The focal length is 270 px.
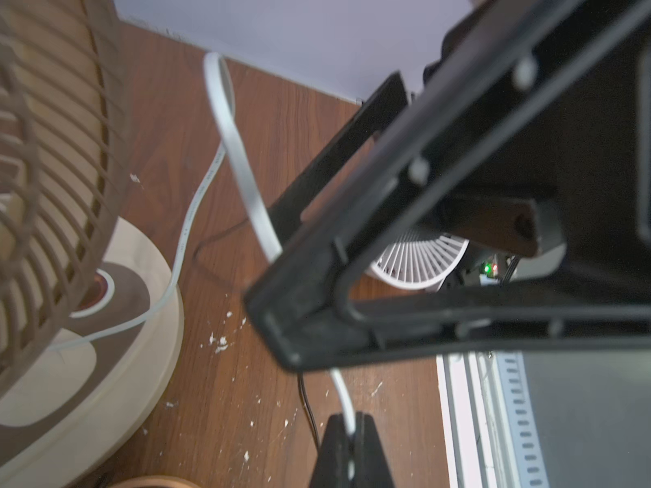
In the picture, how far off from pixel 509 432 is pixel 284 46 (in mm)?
554

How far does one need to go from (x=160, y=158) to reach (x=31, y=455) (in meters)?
0.276

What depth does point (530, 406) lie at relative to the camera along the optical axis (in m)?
0.289

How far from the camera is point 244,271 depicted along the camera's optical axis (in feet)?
0.998

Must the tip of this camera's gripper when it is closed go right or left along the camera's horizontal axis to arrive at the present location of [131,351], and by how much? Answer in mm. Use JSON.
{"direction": "left", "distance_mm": 157}

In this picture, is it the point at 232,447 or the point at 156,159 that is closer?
the point at 232,447

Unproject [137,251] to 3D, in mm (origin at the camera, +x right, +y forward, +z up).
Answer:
(-172, 268, -8)

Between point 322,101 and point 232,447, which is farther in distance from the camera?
point 322,101

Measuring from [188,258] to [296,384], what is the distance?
16.4 cm

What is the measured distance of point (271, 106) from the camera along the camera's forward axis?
0.397m

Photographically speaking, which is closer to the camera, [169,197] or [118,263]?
[118,263]

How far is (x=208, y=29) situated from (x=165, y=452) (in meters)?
0.499

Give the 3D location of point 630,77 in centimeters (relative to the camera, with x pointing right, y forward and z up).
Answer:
(4.8, 4.1, 2.5)

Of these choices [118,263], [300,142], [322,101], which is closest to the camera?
[118,263]

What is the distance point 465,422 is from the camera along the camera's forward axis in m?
0.270

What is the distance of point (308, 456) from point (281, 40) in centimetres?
48.9

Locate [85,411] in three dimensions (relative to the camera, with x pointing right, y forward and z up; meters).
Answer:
(-0.164, 0.196, -0.108)

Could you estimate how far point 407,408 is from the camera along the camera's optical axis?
0.871 feet

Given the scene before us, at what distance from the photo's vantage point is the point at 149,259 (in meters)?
0.268

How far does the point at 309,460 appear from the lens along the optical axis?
0.750ft

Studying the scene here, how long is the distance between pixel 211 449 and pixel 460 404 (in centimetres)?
24.8

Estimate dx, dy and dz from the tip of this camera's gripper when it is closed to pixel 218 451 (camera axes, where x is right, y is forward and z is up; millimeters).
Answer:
(-95, 131, -103)

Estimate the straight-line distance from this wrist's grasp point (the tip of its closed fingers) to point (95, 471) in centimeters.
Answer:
22.9

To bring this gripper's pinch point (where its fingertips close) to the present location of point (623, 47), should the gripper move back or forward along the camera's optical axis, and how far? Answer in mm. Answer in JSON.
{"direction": "back", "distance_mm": 51}

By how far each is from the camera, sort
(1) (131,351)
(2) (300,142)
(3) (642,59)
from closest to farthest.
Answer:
(3) (642,59) < (1) (131,351) < (2) (300,142)

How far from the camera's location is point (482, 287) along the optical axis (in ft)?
0.206

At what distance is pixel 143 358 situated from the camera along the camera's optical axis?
22.4 centimetres
